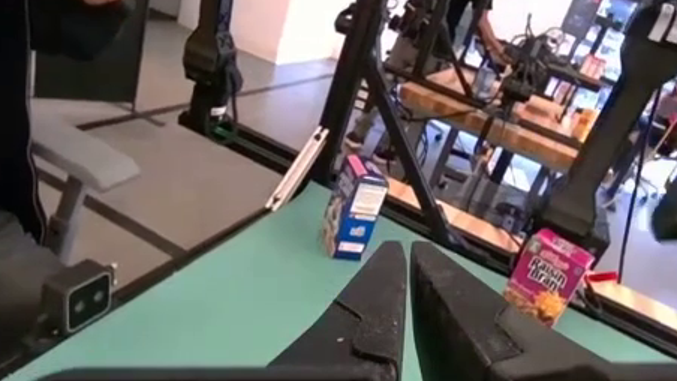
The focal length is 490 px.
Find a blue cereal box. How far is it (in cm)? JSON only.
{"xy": [361, 188], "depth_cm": 59.6}
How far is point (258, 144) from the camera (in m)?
0.872
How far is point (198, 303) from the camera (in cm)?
48.7
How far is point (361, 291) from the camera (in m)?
0.079
